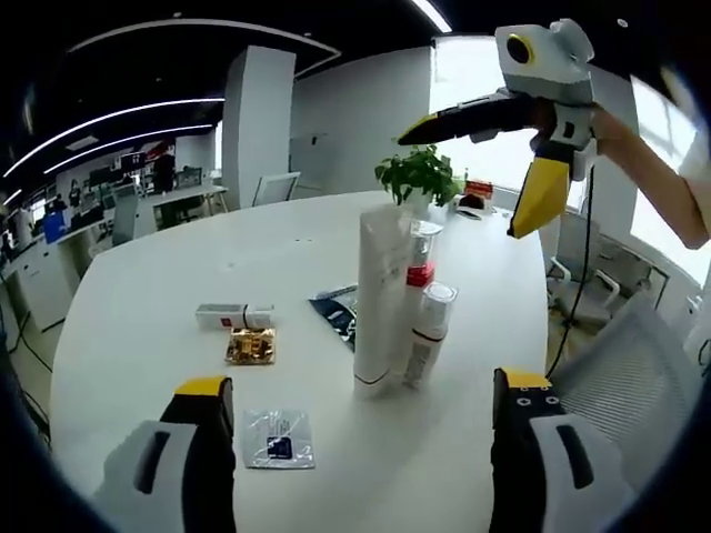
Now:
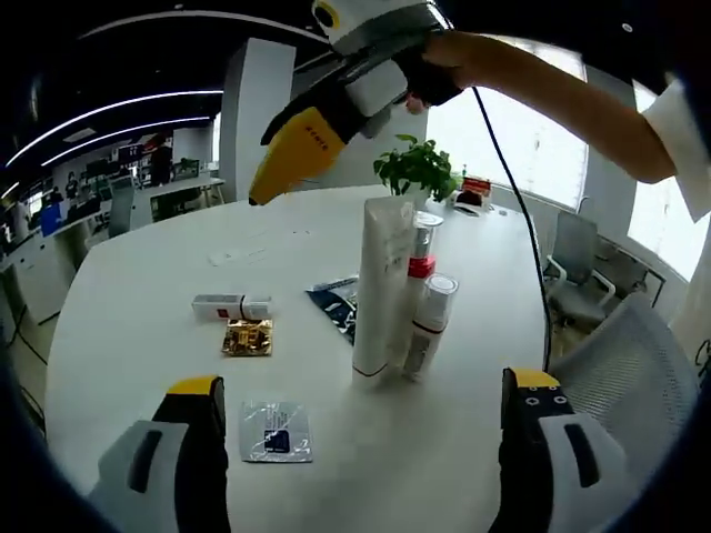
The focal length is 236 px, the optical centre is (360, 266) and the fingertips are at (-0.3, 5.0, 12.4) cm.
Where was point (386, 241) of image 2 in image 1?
[382, 253]
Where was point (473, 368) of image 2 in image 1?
[474, 374]
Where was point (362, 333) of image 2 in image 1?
[362, 342]
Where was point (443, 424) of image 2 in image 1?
[443, 431]
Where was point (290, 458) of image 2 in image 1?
[292, 464]
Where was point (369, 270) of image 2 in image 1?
[367, 281]
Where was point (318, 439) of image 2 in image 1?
[320, 445]
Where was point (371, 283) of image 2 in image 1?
[370, 294]
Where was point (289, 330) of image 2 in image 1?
[292, 338]
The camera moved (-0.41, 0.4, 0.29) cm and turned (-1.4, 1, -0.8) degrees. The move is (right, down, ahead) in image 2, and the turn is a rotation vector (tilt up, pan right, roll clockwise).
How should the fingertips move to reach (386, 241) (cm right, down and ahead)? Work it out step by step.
Same point in image 1: (382, 253)
Lens distortion: small
Without the rotation = (382, 253) rotated by (1.4, -1, 0.8) degrees = (378, 248)
Shift in x = 378 - 386 = -8 px, too small to triangulate
Depth: about 14.6 cm
Right of the camera = (x - centre x) * depth / focal length = (386 - 360) * 14.6 / 236 = 1.6 cm
Down from the camera = (y - centre y) * depth / focal length = (241 - 266) * 14.6 / 236 = -1.5 cm
From the fingertips = (right, down, depth) - fingertips = (1.6, -1.5, 14.6) - (-0.3, 5.0, 12.4) = (1.9, -6.5, 2.2) cm
Would closing now pinch that exact spot? no
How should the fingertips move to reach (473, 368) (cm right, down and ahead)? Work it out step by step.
Same point in image 1: (474, 374)
Lens distortion: too large to triangulate
Depth: about 24.6 cm
Right of the camera: about 13.9 cm
Down from the camera: about 12.5 cm
From the fingertips = (right, down, depth) - fingertips = (13.9, 12.5, 24.6) - (-0.3, 5.0, 12.4) = (14.2, 7.5, 12.2) cm
Would closing now pinch that exact spot? no
